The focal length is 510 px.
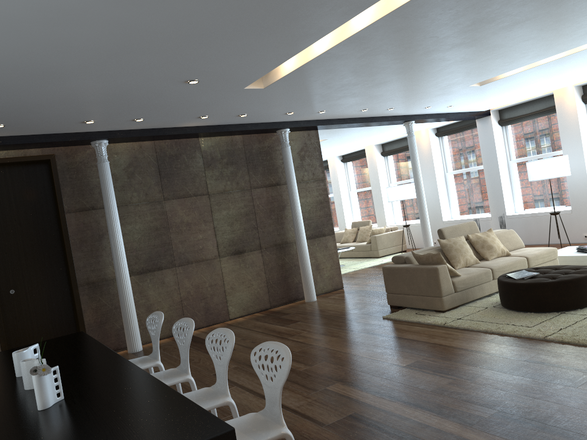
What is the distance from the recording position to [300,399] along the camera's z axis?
4.20 meters

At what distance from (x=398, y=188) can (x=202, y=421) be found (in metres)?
10.5

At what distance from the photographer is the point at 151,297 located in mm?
7348

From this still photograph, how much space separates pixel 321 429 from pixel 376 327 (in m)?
2.67

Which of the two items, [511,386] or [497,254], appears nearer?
[511,386]

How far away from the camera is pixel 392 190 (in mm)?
12240

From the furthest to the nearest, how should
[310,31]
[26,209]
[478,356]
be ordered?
[26,209] → [478,356] → [310,31]

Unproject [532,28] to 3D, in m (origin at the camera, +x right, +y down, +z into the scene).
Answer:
(2.46, -1.97, 5.25)

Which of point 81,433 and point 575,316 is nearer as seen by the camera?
point 81,433

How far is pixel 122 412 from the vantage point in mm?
2426

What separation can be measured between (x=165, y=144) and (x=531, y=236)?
775cm

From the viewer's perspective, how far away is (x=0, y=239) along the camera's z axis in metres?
6.60

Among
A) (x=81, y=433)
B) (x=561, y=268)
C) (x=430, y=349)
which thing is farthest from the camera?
(x=561, y=268)

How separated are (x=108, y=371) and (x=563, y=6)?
16.0 feet

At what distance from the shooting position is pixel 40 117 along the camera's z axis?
553 centimetres

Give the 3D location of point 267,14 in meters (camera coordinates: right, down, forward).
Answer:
(-0.19, -1.51, 3.73)

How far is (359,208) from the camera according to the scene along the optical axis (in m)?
15.8

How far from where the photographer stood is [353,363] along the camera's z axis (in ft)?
16.0

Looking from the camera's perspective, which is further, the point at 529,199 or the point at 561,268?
the point at 529,199

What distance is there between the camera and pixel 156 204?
748 centimetres

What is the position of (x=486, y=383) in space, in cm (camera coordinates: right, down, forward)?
(148, 125, 389)

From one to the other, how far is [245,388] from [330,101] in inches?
167

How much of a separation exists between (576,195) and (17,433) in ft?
33.3
